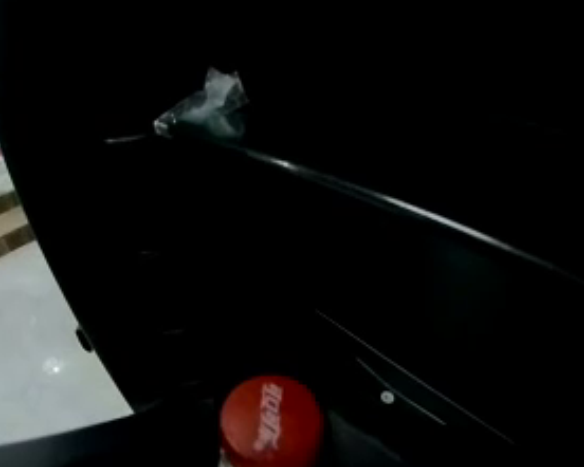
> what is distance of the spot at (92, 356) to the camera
844 mm
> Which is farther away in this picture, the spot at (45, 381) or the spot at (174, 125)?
the spot at (45, 381)
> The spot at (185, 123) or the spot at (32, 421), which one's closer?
the spot at (185, 123)
